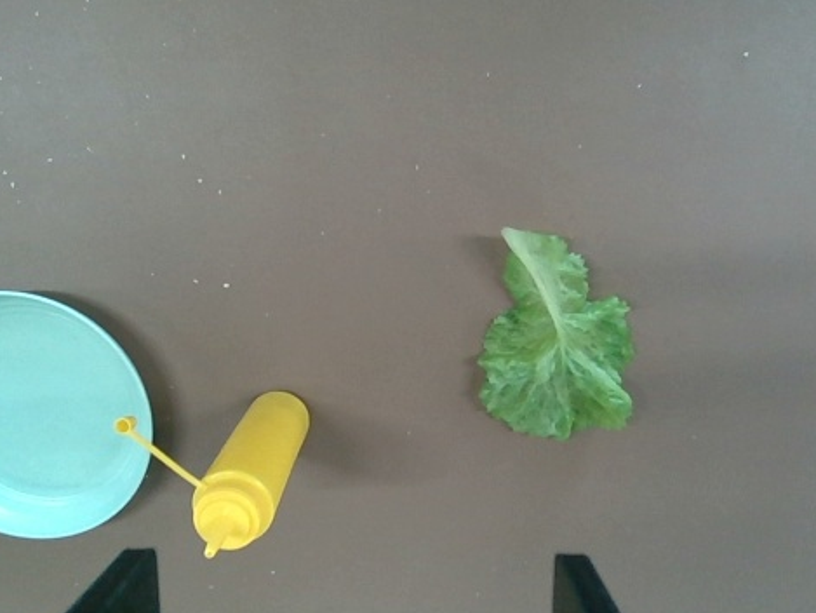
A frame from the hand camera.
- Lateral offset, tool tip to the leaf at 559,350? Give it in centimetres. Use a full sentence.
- The left/right gap between the gripper fingers and the leaf at 559,350 measures 12.3 centimetres right.
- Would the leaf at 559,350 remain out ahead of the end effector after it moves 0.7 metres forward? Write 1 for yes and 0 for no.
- 0
